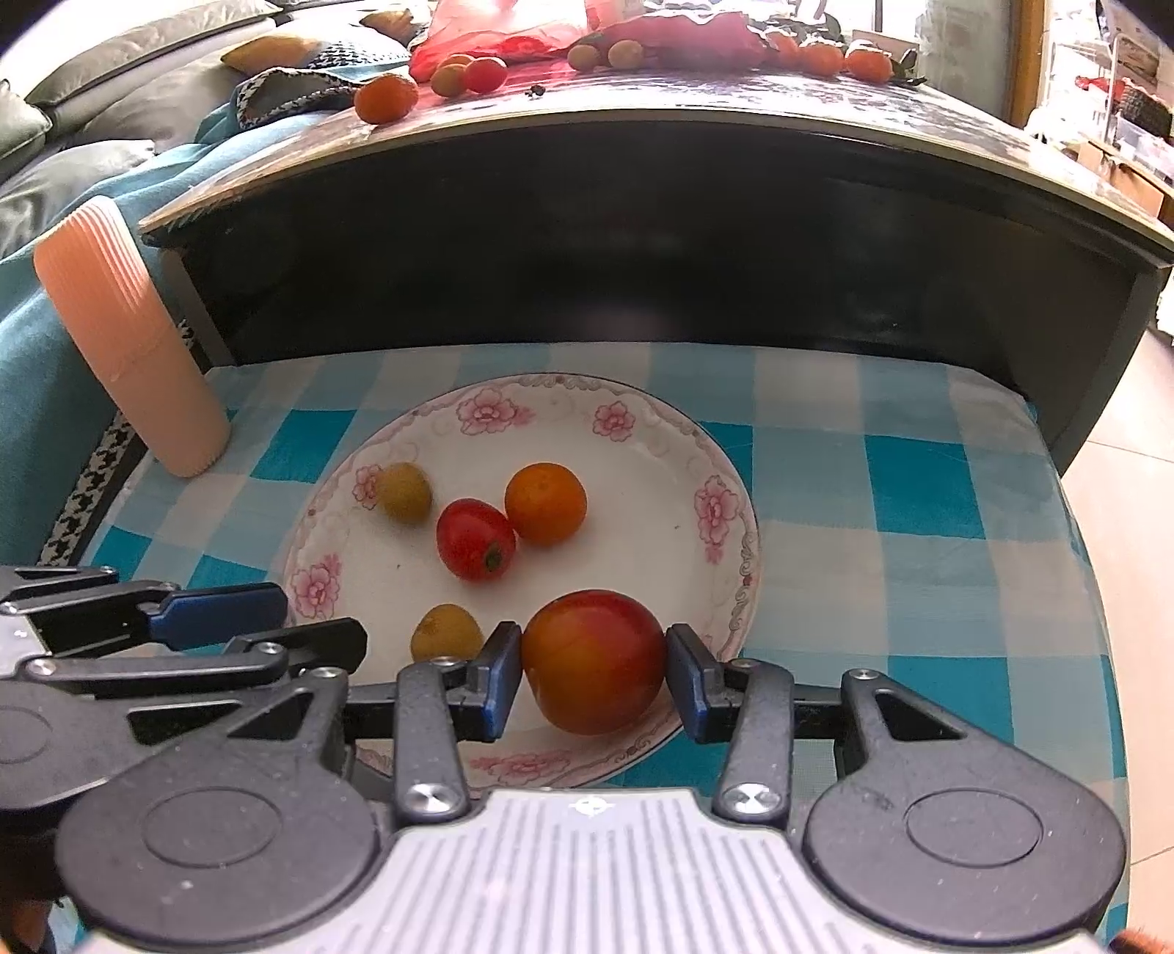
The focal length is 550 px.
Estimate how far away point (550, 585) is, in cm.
21.0
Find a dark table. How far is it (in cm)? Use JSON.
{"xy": [660, 147], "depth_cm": 19.2}
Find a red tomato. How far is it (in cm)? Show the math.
Position in the image: (475, 539)
Edge pixels: (436, 522), (511, 559)
Size in pixels = √((511 − 436)² + (559 − 522)²) = 84 px
Actual size ≈ 3.2 cm
Distance from the camera = focal length × actual size ÷ size in pixels = 550 × 3.2 ÷ 84 = 21.0 cm
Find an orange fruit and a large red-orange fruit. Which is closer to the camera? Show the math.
Orange fruit: at (545, 503), depth ≈ 20.6 cm
Large red-orange fruit: at (593, 660), depth ≈ 12.5 cm
Comparison: 12.5 < 20.6
Closer: large red-orange fruit
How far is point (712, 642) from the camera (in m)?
0.167
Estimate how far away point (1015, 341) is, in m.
0.223
